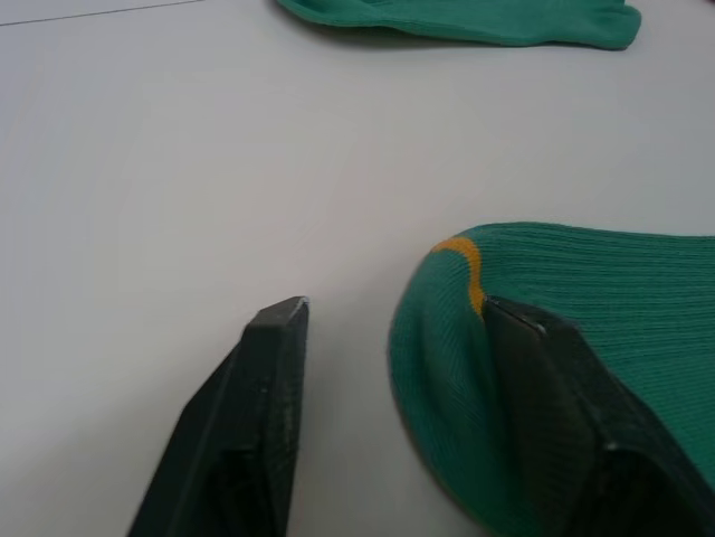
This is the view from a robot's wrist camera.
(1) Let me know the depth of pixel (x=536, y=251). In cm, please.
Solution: Depth: 11.7 centimeters.
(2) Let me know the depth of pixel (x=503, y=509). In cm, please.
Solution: Depth: 8.0 centimeters.
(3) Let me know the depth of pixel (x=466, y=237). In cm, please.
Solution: Depth: 11.2 centimeters.
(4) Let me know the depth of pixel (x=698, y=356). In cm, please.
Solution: Depth: 11.7 centimeters.
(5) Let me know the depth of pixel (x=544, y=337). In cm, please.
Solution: Depth: 7.1 centimeters.
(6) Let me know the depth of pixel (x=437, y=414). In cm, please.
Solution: Depth: 8.7 centimeters.
